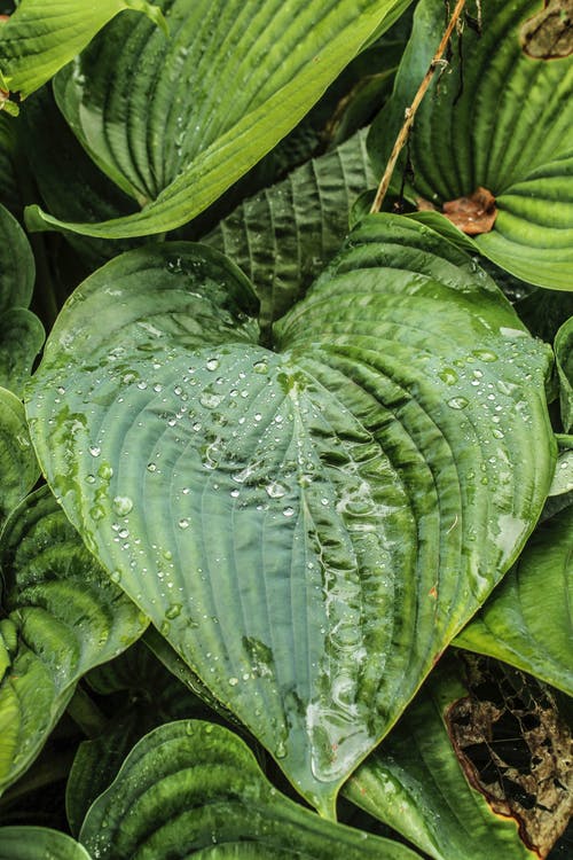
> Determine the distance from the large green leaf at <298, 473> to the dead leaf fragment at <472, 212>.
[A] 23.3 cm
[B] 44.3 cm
A
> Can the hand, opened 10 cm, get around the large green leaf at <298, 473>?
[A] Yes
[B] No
B
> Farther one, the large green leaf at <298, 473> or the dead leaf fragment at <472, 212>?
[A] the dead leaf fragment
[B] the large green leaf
A
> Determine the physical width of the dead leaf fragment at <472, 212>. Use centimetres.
2.2 cm
